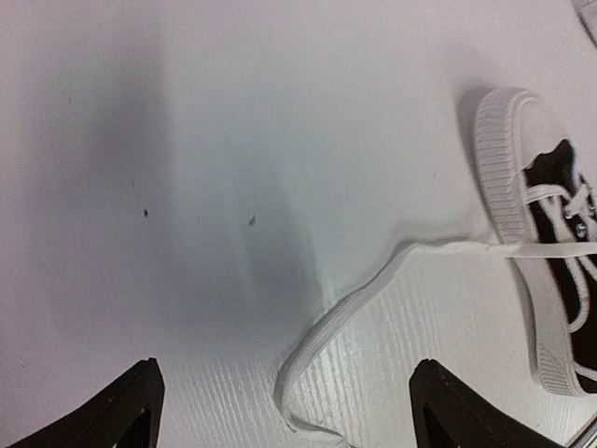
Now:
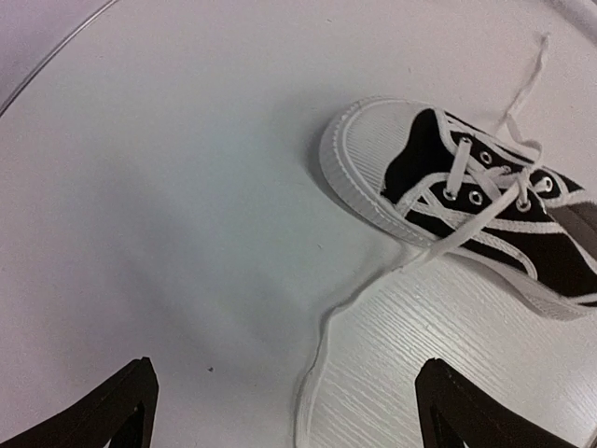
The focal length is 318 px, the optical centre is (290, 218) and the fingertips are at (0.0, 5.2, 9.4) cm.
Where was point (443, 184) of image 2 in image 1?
[566, 202]
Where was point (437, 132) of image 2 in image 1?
[571, 162]
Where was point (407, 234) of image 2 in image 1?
[510, 221]
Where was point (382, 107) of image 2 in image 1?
[545, 110]
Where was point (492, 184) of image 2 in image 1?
[593, 230]
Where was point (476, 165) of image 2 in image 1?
[586, 209]
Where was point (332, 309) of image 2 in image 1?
[413, 240]
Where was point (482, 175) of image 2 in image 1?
[589, 218]
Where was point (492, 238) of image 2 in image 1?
[578, 269]
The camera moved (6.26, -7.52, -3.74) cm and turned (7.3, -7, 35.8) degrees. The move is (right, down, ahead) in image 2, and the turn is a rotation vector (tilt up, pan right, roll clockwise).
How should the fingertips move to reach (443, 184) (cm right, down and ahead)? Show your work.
In image 1: (566, 202)
Lens distortion: too large to triangulate
Estimated depth ≈ 16.5 cm
Right of the camera ≈ 8.6 cm
Down from the camera ≈ -1.9 cm
Offset = (right, down, depth) - fingertips = (8.6, -1.9, 16.5) - (0.0, 5.2, 9.4) = (8.6, -7.1, 7.1) cm
Between the fingers? no
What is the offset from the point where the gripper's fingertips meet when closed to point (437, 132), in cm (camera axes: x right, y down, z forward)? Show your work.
In image 1: (571, 162)
Lens distortion: too large to triangulate
Estimated depth ≈ 18.1 cm
Right of the camera ≈ 9.2 cm
Down from the camera ≈ -5.4 cm
Offset = (right, down, depth) - fingertips = (9.2, -5.4, 18.1) - (0.0, 5.2, 9.4) = (9.2, -10.6, 8.7) cm
Between the fingers? no
